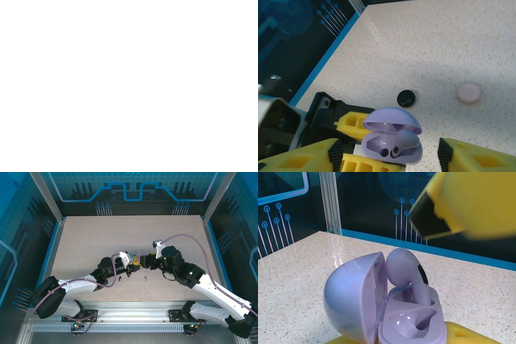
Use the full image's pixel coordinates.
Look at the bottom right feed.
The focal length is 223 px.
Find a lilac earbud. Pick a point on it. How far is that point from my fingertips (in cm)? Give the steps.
Where the fingertips would meet: at (412, 336), depth: about 9.3 cm
Lilac earbud: at (407, 273), depth: about 8.3 cm
Forward = object depth - fingertip depth = 8.3 - 9.3 = -1.0 cm
Right of the fingertips: about -0.2 cm
Down from the fingertips: about -2.7 cm
Distance = sqrt(forward^2 + right^2 + down^2) = sqrt((-1.0)^2 + (-0.2)^2 + (-2.7)^2) = 2.9 cm
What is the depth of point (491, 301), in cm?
46.9
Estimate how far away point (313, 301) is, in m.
0.46
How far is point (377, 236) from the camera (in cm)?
79.2
